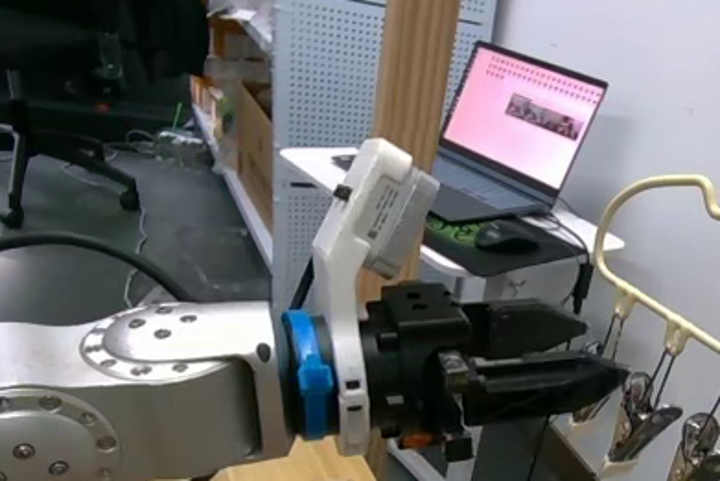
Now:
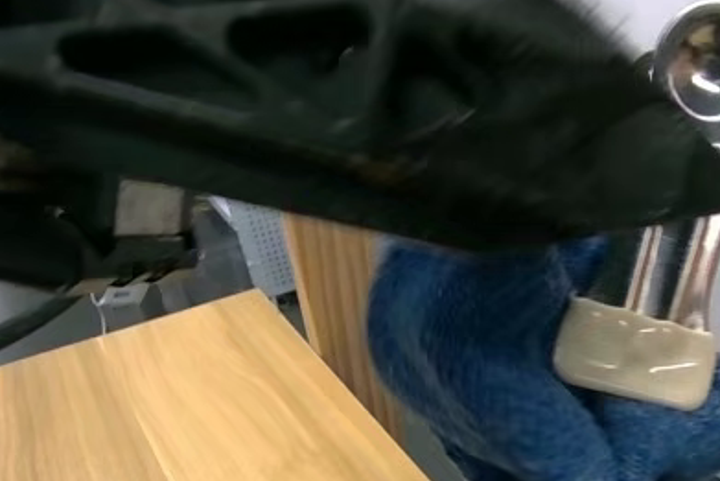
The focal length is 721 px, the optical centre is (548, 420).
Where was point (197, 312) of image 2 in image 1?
hidden
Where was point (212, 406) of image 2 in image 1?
hidden
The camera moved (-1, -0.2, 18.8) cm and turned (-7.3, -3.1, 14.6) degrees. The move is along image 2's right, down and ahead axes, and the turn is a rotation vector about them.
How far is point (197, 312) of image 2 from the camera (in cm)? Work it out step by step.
Same point in image 1: hidden, so can't triangulate
Depth by eye ≈ 50.9 cm
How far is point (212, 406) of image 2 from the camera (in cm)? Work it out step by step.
Same point in image 1: hidden, so can't triangulate
Depth by eye ≈ 42.0 cm
